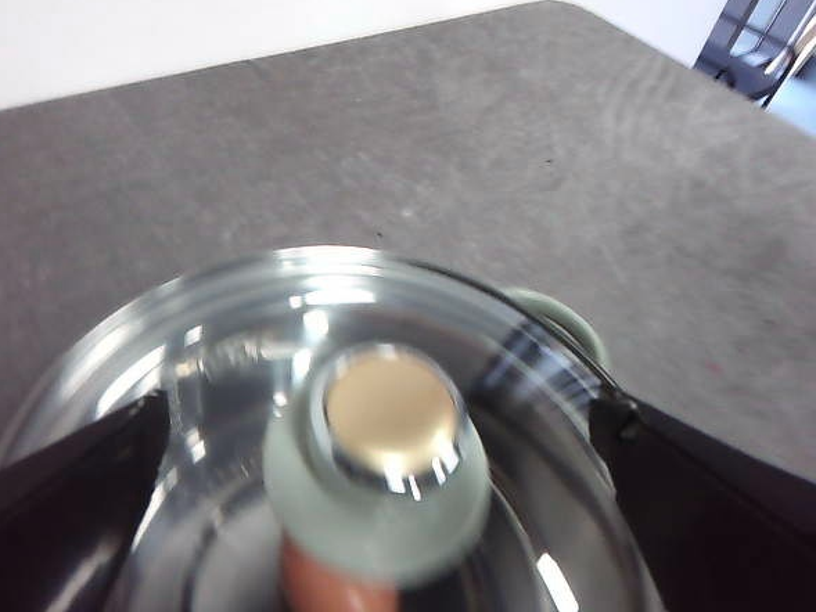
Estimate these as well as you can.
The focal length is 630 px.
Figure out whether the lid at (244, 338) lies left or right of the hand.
left
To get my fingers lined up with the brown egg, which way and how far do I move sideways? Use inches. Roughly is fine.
left 1
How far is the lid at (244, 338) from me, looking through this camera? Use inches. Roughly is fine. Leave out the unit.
11
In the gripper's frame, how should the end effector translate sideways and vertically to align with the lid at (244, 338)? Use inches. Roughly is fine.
left 2 / down 2
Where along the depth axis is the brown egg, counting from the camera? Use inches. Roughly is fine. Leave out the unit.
10
